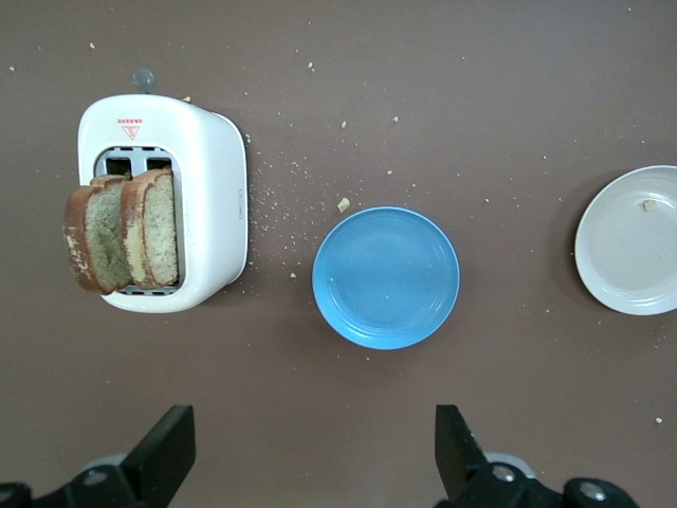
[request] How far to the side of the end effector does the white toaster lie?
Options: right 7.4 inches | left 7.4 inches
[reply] left 7.4 inches
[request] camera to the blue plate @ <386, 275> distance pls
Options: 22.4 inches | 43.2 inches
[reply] 22.4 inches
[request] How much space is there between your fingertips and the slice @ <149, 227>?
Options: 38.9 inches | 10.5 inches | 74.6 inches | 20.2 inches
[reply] 10.5 inches
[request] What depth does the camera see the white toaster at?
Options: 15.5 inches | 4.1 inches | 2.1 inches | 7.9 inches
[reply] 15.5 inches
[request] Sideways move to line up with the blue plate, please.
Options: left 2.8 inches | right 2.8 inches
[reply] right 2.8 inches
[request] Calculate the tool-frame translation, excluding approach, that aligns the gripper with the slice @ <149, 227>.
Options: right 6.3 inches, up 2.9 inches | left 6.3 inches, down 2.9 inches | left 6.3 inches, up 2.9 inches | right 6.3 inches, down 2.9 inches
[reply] left 6.3 inches, up 2.9 inches
